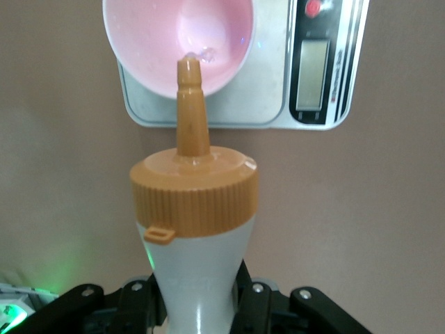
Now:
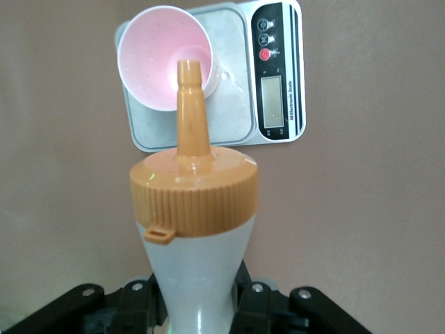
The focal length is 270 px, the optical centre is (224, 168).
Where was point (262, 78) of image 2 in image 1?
[304, 43]
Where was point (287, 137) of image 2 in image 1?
[323, 123]
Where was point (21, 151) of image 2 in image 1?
out of view
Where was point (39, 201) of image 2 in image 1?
[17, 163]
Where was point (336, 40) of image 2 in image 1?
out of view
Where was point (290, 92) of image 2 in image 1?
[338, 66]
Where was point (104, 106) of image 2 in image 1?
[89, 56]
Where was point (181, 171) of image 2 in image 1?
moved
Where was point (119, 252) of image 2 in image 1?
[111, 225]
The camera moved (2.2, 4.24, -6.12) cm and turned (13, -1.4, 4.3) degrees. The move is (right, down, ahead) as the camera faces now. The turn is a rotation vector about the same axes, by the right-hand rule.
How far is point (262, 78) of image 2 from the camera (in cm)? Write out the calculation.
In image 1: (304, 43)
Lens distortion: small
With the camera's turn undone = (304, 43) rotated by (-13, 1.4, -4.3) degrees = (298, 105)
Shift in x = 298 - 262 = 36 px
Pixels from centre = 298 - 224 = 74 px
Depth = (focal length × move right - pixels from centre × move ahead) / shift = (270 × 2.2 - 74 × (-6.12)) / 36 = (594 - (-452.88)) / 36 = 1046.88 / 36 = 29.1 cm
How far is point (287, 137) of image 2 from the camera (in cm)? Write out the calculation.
In image 1: (323, 123)
Lens distortion: small
With the camera's turn undone = (323, 123) rotated by (-13, 1.4, -4.3) degrees = (328, 177)
Shift in x = 328 - 287 = 41 px
Pixels from centre = 328 - 224 = 104 px
Depth = (focal length × move right - pixels from centre × move ahead) / shift = (270 × 2.2 - 104 × (-6.12)) / 41 = (594 - (-636.48)) / 41 = 1230.48 / 41 = 30.0 cm
